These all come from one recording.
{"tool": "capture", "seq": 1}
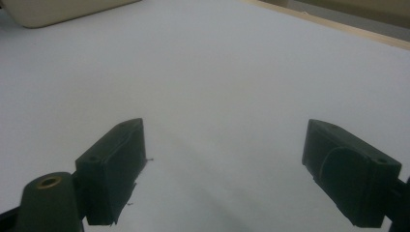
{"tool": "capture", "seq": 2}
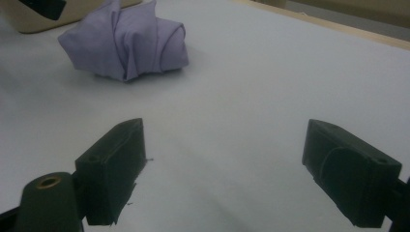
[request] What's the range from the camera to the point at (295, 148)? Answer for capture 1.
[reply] 192 millimetres
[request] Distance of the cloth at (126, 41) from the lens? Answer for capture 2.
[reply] 221 millimetres
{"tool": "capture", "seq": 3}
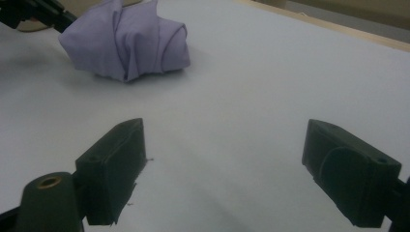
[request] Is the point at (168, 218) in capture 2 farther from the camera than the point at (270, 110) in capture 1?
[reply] No
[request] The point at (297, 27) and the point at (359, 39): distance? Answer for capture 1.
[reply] 101 millimetres
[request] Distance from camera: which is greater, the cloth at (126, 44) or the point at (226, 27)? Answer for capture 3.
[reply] The point at (226, 27)
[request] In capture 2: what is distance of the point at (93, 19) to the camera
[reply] 224 millimetres
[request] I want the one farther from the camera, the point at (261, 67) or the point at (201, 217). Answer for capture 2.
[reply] The point at (261, 67)
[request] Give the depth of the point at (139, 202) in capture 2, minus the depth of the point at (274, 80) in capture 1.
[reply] -109 millimetres
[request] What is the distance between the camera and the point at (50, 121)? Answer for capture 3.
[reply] 210 millimetres
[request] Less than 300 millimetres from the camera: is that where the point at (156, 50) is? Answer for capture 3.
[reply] Yes
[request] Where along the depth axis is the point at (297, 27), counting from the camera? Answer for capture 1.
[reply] 377 millimetres
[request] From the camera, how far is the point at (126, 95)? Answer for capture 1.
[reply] 240 millimetres
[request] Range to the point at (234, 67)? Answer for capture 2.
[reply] 283 millimetres
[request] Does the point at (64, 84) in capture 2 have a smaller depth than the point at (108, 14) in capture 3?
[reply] No
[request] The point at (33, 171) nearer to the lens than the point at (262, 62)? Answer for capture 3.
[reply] Yes
